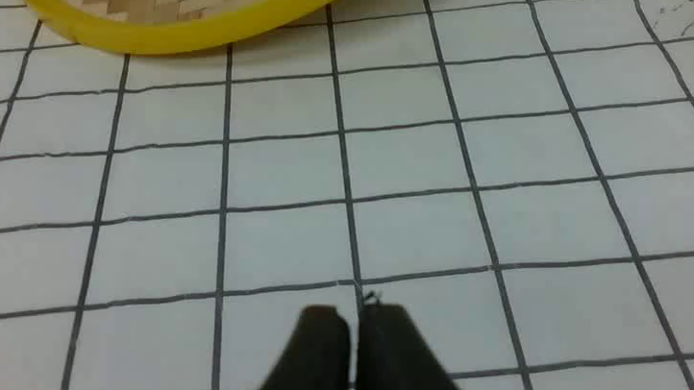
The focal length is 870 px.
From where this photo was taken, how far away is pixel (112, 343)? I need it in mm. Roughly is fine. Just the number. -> 254
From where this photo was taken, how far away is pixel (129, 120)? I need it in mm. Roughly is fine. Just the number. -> 323
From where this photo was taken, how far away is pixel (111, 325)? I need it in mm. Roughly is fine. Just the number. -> 258
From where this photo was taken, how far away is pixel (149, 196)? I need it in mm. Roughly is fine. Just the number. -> 295
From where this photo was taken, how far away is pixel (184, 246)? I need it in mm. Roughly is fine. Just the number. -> 279
